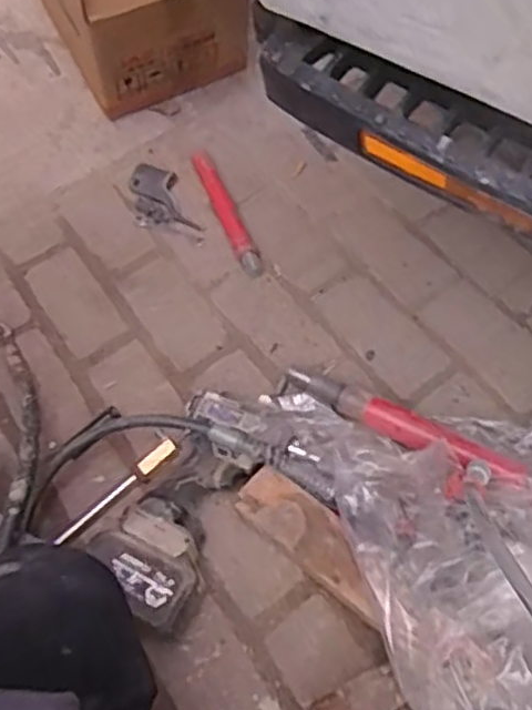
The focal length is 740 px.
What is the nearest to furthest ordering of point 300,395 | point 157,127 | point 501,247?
point 300,395
point 501,247
point 157,127

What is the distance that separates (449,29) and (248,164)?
2.270 ft

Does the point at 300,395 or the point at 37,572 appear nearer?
the point at 37,572

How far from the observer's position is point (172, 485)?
84.6cm

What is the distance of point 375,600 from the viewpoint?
775 millimetres

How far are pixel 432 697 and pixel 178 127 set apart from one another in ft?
2.908

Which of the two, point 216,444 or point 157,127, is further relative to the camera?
point 157,127

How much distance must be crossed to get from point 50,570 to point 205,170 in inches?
27.42

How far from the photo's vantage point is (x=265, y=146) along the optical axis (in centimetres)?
115.6

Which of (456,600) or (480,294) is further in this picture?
(480,294)

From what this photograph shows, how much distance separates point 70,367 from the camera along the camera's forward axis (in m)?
0.992

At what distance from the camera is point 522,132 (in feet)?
1.657

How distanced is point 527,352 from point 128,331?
0.526 metres

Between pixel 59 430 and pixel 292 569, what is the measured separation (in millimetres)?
331

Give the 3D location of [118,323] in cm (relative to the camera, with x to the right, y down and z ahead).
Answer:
(-20.4, -4.7, 102.7)

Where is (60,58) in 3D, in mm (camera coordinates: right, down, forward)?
(-377, -546, 1315)

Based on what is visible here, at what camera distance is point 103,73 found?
1.079 meters

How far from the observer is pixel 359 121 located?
548mm

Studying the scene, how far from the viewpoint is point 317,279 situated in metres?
1.019

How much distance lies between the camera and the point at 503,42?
0.437 metres

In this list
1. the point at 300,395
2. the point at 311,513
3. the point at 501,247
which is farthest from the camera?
the point at 501,247

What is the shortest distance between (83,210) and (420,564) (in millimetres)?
702

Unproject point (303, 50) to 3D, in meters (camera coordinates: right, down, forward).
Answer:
(0.030, -0.246, 0.578)
